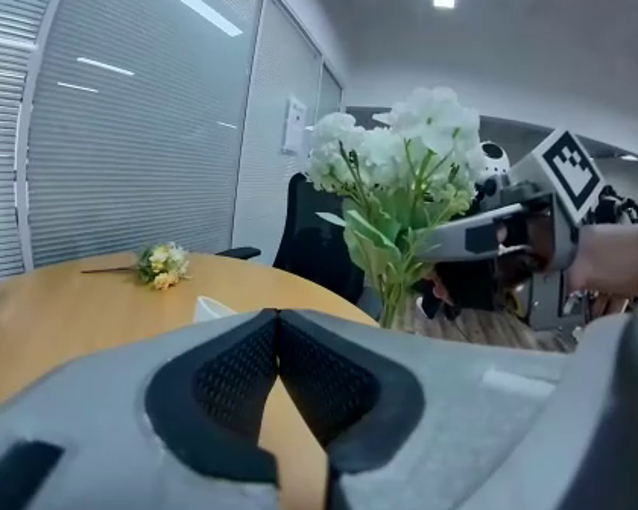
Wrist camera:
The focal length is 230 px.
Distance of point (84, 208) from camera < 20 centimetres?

Nope

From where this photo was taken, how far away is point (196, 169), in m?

Point (196, 169) sits about 0.952 metres away.

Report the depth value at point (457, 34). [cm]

I'd estimate 207.8 centimetres.

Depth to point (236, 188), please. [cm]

127.5 centimetres.

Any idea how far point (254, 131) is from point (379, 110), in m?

Just about 2.254 metres.

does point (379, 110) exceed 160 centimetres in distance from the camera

Yep

